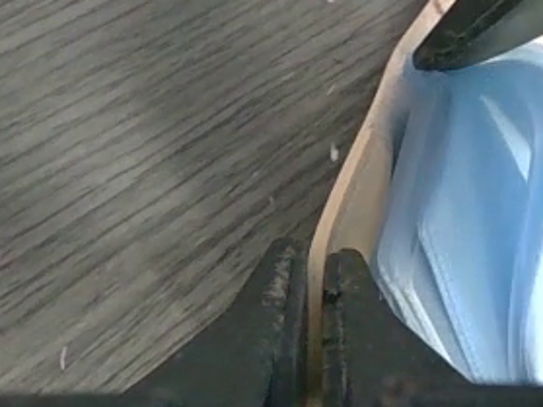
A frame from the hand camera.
more distant: the point at (228,378) or the point at (271,26): The point at (271,26).
distance camera to the point at (514,180): 17 centimetres.
distance from the point at (403,254) to the point at (181,110): 5 centimetres.
distance from camera to the point at (181,110): 16 centimetres.
the point at (222,376) vs the point at (403,254) nearer: The point at (222,376).
spatial distance the point at (514,180) to the point at (222,376): 10 centimetres.
sensor-to-point at (536,18) distance: 15 centimetres.
